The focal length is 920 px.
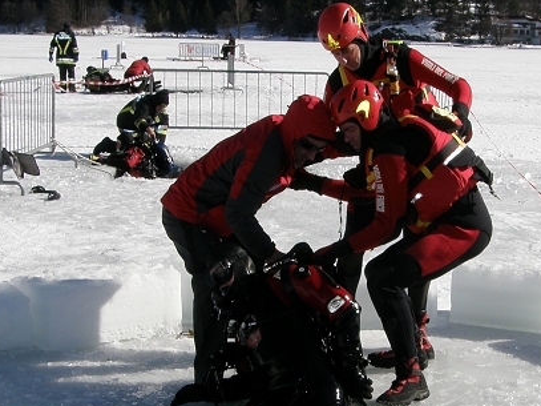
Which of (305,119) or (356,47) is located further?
(356,47)

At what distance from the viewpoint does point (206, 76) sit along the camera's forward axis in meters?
26.0

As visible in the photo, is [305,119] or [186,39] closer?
[305,119]

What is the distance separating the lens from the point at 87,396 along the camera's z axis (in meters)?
4.55

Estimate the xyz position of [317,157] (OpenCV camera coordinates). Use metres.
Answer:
(0.22, -0.21, 4.28)

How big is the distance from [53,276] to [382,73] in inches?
104

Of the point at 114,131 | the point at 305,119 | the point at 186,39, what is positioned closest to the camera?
the point at 305,119

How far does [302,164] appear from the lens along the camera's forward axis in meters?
4.28

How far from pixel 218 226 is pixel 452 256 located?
1.16 metres

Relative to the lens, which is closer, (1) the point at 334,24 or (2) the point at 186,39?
(1) the point at 334,24

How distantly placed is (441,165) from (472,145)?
902 centimetres

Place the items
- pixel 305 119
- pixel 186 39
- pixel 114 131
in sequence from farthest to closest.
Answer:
1. pixel 186 39
2. pixel 114 131
3. pixel 305 119

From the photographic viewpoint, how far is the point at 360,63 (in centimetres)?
528

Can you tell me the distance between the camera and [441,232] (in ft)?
14.7

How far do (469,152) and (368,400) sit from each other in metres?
1.31

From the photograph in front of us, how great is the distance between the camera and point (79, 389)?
15.2ft

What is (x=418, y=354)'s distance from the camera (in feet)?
15.6

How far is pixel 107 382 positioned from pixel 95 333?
1.77ft

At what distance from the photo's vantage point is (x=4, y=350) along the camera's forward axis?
199 inches

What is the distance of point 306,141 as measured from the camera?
414cm

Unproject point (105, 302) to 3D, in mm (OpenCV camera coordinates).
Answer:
(-935, 566, 5203)

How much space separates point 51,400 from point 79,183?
612cm

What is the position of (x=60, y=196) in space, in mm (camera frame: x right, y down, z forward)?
(-2194, -69, 9608)
